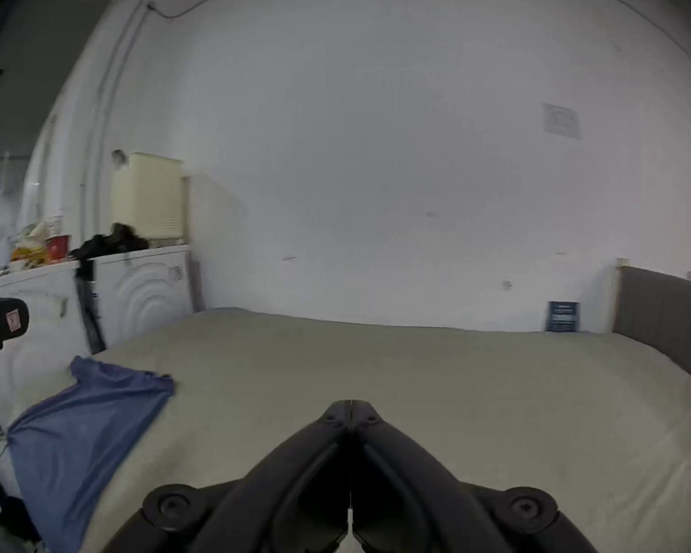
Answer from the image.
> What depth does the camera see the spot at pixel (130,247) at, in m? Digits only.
0.857
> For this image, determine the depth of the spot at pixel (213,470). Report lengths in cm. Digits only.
28.8
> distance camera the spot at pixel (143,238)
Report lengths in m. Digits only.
0.952
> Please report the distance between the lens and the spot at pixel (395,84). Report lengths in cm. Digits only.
94.3
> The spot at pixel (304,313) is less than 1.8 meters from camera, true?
Yes.
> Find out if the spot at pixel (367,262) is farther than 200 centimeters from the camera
No.
